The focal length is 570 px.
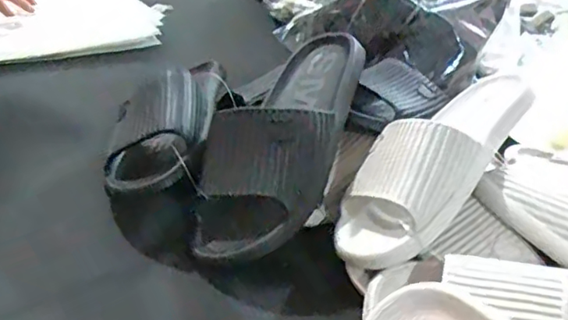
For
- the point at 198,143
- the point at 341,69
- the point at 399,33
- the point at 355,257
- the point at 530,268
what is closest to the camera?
the point at 530,268

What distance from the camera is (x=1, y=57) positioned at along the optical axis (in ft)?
2.548

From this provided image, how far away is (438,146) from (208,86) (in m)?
0.262

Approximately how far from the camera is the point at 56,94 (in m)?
0.817

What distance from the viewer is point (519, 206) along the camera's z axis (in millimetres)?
481

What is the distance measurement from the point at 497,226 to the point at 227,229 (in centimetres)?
23.2

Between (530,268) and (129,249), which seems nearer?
(530,268)

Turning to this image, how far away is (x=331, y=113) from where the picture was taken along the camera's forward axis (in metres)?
0.523

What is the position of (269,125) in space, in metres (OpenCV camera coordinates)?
(-0.013, -0.031, 0.501)

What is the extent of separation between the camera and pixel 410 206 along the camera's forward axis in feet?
1.498

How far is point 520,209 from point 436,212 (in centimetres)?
7.9

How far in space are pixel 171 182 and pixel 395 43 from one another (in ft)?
1.288

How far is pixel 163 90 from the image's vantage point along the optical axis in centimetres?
54.2

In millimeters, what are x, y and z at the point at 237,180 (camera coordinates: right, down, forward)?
(-41, 18, 504)

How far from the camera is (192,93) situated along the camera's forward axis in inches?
21.83

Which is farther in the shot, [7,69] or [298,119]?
[7,69]

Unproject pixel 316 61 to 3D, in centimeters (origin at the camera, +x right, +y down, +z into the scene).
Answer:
(3.5, -10.5, 60.8)

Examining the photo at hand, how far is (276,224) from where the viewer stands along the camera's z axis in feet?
1.573

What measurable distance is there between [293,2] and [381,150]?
44.6 cm

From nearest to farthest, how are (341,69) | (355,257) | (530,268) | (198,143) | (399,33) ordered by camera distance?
(530,268), (355,257), (198,143), (341,69), (399,33)

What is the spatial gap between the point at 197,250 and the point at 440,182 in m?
0.212

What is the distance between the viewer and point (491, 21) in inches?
32.29
